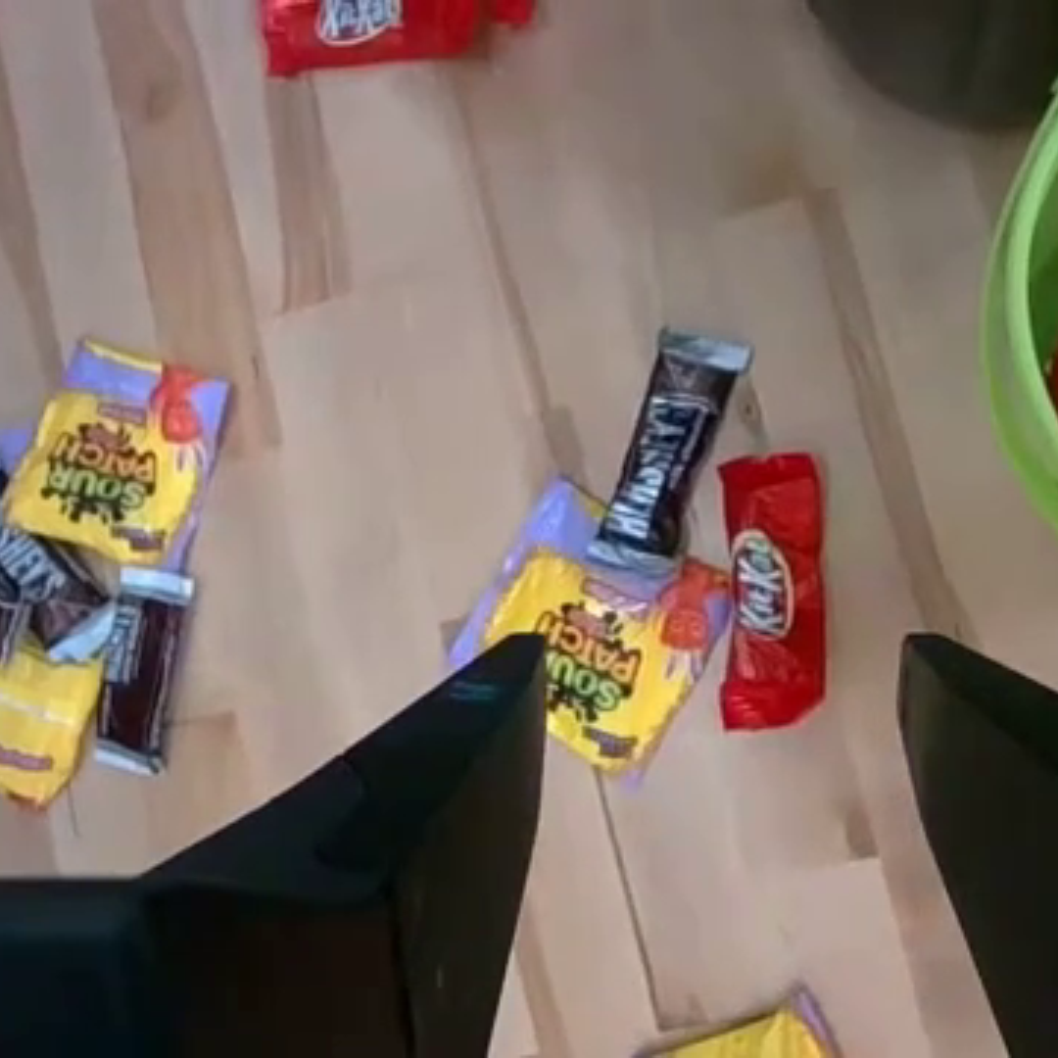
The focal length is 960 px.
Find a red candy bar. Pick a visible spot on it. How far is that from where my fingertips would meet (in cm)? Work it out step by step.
Where the fingertips would meet: at (750, 688), depth ≈ 10.9 cm
Red candy bar: at (774, 501), depth ≈ 31.0 cm
Ahead = object depth - fingertip depth = 31.0 - 10.9 = 20.1 cm
Right of the fingertips ≈ 2.7 cm
Down from the fingertips ≈ -2.6 cm
Total distance = √(ahead² + right² + down²) = √(20.1² + 2.7² + (-2.6)²) = 20.4 cm
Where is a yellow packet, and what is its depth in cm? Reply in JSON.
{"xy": [4, 715], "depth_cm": 36.6}
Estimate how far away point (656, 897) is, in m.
0.329
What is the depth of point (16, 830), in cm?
37.5
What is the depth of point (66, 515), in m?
0.360
